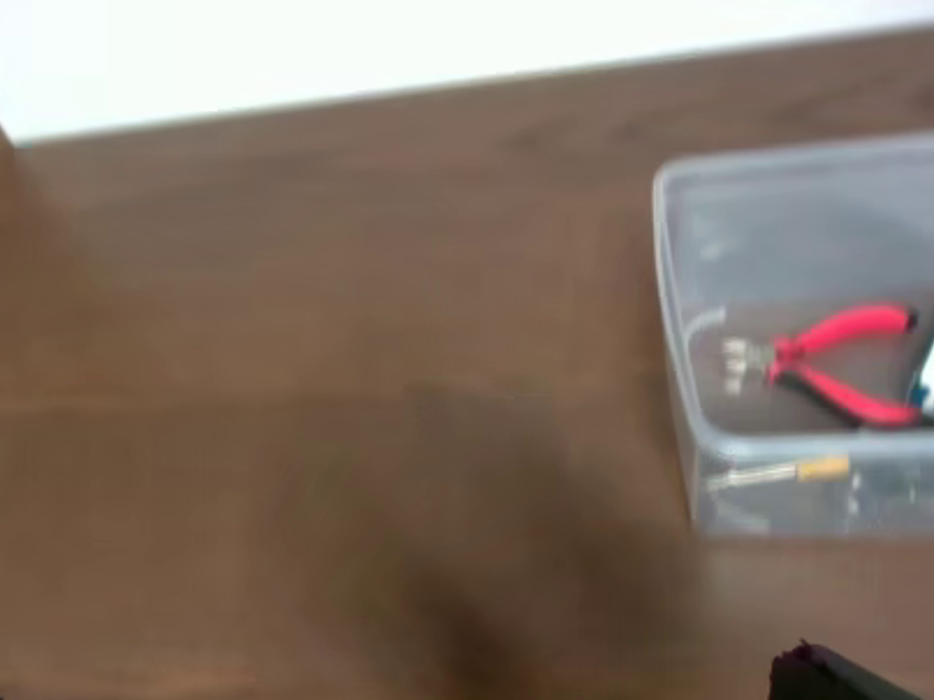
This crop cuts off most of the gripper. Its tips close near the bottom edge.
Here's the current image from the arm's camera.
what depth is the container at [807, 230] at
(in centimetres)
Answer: 41.7 cm.
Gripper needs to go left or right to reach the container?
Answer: Right.
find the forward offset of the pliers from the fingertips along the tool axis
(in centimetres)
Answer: 32.7 cm.
